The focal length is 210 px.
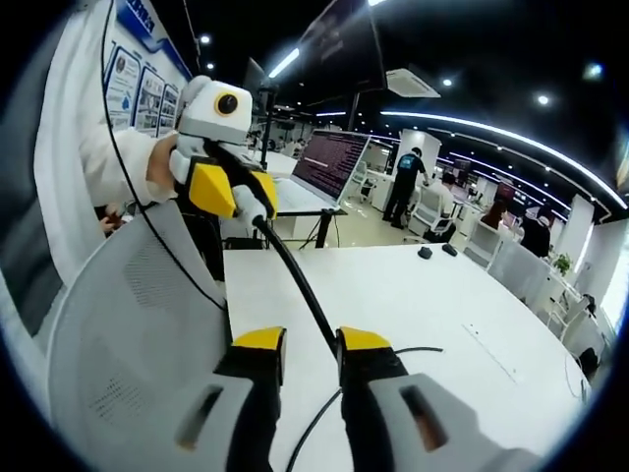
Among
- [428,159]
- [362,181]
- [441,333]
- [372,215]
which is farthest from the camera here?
[428,159]

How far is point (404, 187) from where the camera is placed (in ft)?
10.882

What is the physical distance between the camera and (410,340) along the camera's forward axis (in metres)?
0.388

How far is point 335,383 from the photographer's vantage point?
279 millimetres

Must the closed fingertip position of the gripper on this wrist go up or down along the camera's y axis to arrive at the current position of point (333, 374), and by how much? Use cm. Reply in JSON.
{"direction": "down", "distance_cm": 17.3}

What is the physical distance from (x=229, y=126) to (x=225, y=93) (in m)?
0.038

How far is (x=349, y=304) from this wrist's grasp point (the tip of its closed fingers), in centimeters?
37.2

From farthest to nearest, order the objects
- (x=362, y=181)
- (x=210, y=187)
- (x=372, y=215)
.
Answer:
(x=362, y=181) → (x=372, y=215) → (x=210, y=187)

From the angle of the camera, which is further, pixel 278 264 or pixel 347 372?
pixel 278 264

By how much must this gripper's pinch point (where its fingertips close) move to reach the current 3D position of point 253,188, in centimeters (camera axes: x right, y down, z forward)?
(-5.1, -9.9, 2.6)

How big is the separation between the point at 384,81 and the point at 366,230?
9.111 ft

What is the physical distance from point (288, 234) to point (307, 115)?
408.8cm

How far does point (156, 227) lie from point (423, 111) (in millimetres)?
5304

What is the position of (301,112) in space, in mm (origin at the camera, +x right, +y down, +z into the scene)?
(-347, -3276, 4746)

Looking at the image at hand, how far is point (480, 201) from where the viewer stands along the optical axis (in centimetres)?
454.1

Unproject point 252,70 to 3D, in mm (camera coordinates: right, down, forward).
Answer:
(-404, -1082, 974)

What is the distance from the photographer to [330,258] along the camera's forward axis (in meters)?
0.652

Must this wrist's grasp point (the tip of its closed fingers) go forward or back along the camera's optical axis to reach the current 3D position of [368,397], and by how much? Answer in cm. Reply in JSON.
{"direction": "back", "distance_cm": 7.3}

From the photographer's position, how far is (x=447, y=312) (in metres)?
0.495

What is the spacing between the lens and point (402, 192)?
3.357 meters

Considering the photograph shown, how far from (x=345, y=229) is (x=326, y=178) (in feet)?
7.523

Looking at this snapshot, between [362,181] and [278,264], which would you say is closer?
[278,264]

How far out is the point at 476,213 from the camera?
3.793 meters

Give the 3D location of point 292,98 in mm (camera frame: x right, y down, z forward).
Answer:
(-578, -3629, 4546)

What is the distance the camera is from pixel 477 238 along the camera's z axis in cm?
179.3

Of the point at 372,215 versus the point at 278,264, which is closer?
the point at 278,264

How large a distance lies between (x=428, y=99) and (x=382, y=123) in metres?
2.236
